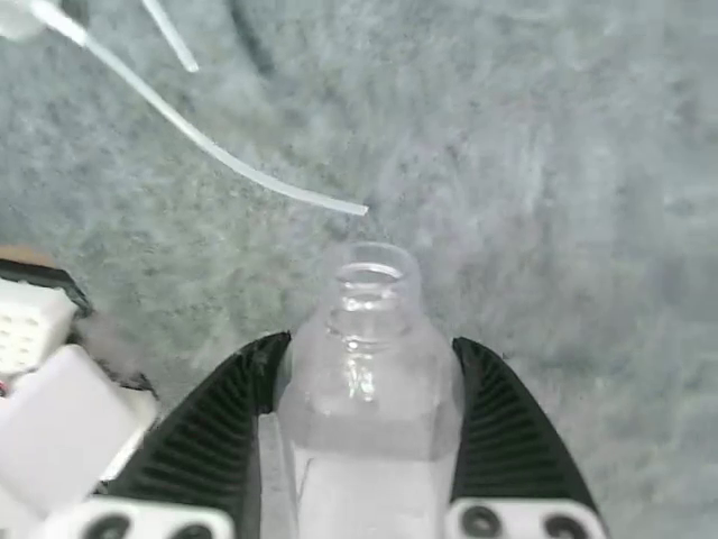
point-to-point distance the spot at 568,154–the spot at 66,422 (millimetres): 195
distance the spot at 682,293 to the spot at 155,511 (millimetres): 153
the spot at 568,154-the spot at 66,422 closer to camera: spot at 568,154
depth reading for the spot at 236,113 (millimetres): 154
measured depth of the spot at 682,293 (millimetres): 155
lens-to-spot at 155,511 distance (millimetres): 75
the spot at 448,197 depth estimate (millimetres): 153
